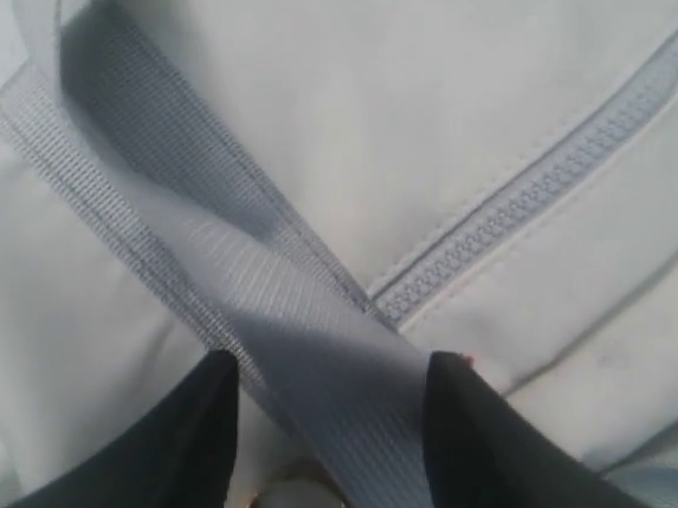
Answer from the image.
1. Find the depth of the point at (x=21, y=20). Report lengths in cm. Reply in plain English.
12.8 cm from the camera.
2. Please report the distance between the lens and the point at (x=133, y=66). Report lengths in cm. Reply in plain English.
It's 13.5 cm away.
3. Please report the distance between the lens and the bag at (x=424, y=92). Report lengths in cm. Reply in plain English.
Estimated at 15.0 cm.
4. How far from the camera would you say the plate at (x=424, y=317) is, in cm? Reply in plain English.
I can't see the plate here.
